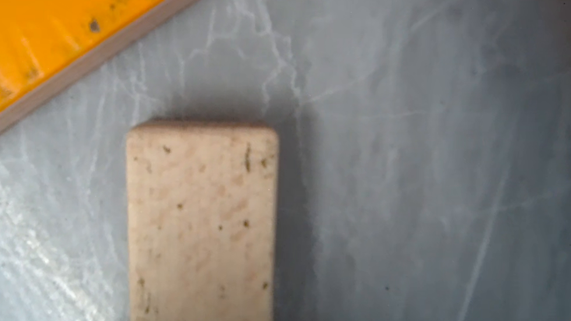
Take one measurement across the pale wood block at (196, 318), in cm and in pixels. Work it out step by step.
Physical size ≈ 2.9 cm
Edge pixels: (130, 318), (271, 318)
Size in the image = 271 - 130 = 141 px
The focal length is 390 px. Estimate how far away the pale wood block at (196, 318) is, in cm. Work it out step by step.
Depth = focal length · physical size / size in the image = 390 · 2.9 / 141 = 8.0 cm
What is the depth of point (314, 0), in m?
0.084
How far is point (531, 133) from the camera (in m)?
0.089
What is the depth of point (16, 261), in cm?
9.3
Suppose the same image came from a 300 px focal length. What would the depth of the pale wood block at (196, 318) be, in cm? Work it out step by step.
Depth = focal length · physical size / size in the image = 300 · 2.9 / 141 = 6.2 cm
